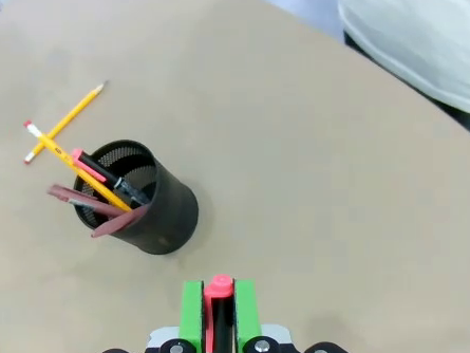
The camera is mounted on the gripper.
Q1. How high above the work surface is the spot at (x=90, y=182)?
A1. 9.4 centimeters

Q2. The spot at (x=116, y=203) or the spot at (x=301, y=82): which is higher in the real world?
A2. The spot at (x=116, y=203)

